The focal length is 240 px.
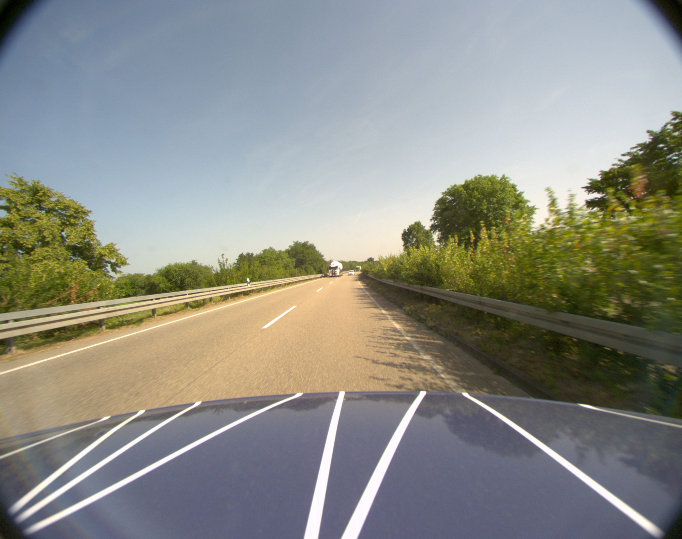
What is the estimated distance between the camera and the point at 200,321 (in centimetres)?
879

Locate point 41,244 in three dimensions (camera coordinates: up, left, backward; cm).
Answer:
(147, 1594, -1270)

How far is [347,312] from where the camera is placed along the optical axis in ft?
31.1

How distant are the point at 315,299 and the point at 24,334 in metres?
10.2

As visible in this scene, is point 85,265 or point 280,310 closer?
point 280,310

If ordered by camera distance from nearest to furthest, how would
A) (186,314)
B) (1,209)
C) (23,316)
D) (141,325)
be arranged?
(23,316) < (141,325) < (186,314) < (1,209)

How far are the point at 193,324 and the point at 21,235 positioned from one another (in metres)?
11.7

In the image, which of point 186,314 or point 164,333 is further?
point 186,314

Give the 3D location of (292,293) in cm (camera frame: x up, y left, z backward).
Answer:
(-166, 391, -1868)

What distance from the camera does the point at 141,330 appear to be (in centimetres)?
766

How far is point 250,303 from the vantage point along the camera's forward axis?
13.4 m

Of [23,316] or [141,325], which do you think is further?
[141,325]

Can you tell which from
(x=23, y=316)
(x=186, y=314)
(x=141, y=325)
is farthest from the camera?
(x=186, y=314)

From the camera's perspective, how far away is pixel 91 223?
14.2 meters

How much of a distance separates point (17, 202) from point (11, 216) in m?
2.05

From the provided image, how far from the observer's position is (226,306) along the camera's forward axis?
12827 millimetres

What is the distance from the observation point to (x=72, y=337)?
6919 millimetres

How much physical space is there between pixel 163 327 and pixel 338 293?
439 inches

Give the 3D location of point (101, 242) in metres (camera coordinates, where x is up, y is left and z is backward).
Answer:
(1.90, 15.34, -15.26)

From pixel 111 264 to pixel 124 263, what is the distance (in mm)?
854

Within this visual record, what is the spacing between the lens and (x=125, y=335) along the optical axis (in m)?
7.04

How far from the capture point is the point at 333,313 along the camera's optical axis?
946 centimetres

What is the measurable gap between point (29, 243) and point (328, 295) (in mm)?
15533
